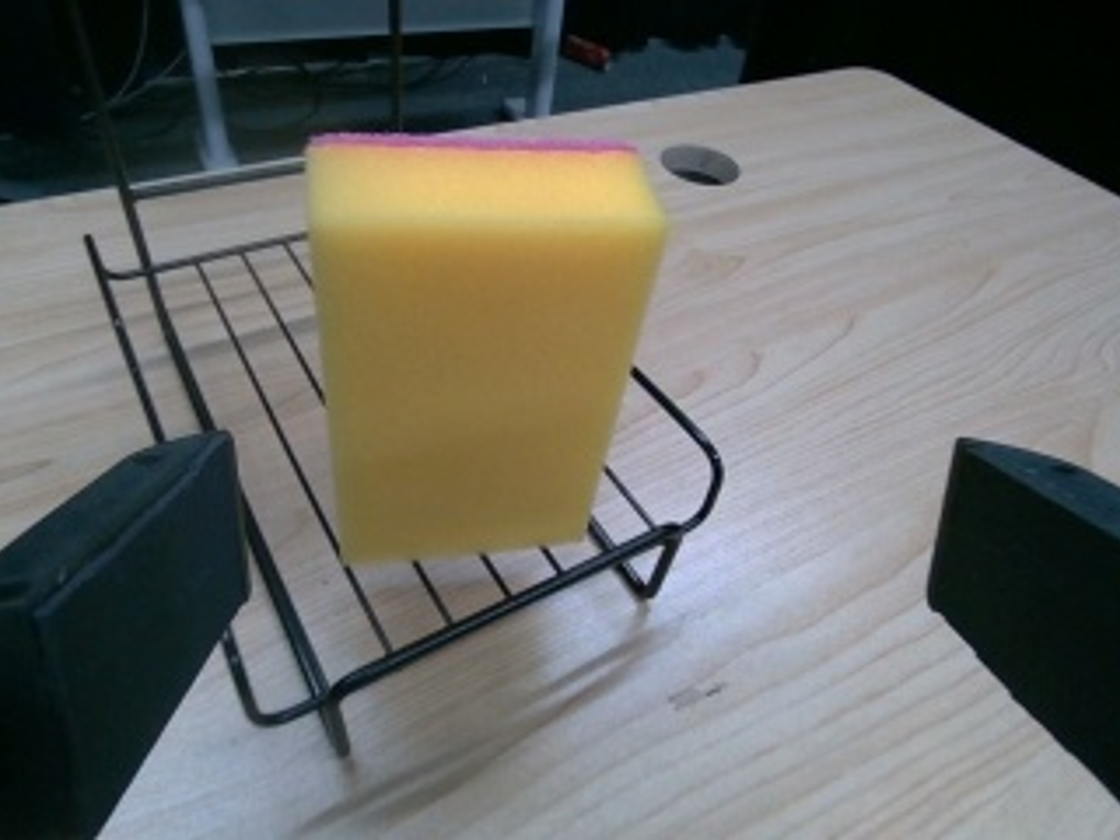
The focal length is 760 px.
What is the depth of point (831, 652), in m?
0.246
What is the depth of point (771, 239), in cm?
41.3
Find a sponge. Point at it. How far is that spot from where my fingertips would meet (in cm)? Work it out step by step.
Where the fingertips would meet: pixel (576, 471), depth ≈ 11.4 cm
Sponge: pixel (488, 239), depth ≈ 14.5 cm
Forward = object depth - fingertip depth = 14.5 - 11.4 = 3.1 cm
Right of the fingertips ≈ -1.4 cm
Down from the fingertips ≈ -4.2 cm
Total distance = sqrt(forward^2 + right^2 + down^2) = sqrt(3.1^2 + (-1.4)^2 + (-4.2)^2) = 5.4 cm
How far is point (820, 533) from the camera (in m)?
0.279
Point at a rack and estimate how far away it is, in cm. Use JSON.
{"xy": [208, 309], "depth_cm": 32.7}
